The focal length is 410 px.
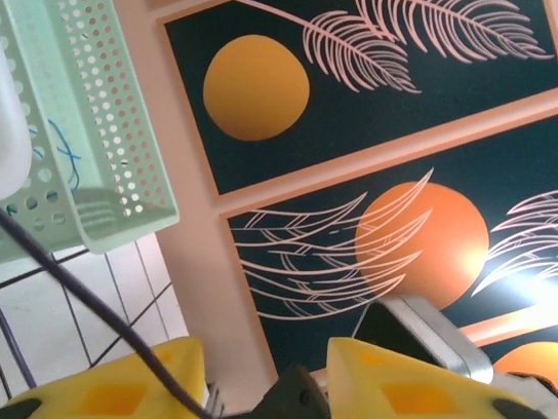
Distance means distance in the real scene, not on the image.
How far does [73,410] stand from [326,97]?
67.8 cm

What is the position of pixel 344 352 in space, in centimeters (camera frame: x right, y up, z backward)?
(1.3, -2.9, -8.3)

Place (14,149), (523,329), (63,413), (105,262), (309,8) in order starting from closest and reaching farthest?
(63,413), (14,149), (105,262), (309,8), (523,329)

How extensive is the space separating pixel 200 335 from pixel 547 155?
673 millimetres

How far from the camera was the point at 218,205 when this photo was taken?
0.705 meters

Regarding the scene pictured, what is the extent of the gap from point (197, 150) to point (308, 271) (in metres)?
0.286

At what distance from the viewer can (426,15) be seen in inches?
26.84

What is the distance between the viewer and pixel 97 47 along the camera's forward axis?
0.484m

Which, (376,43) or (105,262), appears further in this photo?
(376,43)

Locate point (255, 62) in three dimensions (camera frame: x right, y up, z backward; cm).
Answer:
(-4.0, 25.0, -68.7)

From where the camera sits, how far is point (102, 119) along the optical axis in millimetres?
488

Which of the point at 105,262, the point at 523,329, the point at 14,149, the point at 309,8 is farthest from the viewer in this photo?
the point at 523,329

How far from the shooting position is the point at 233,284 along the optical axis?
0.715 meters

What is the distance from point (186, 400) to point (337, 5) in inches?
28.37

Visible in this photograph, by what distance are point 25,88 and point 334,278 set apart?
57.2 cm

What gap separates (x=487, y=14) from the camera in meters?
0.682

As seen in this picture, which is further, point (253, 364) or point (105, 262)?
point (253, 364)

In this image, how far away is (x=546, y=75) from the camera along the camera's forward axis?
690mm

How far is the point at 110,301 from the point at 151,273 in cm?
14.0

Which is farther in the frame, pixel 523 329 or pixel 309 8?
pixel 523 329

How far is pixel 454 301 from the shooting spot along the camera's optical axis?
0.722 metres

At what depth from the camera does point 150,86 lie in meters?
0.686

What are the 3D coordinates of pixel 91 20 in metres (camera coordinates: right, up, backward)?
(-0.231, 0.233, -0.484)
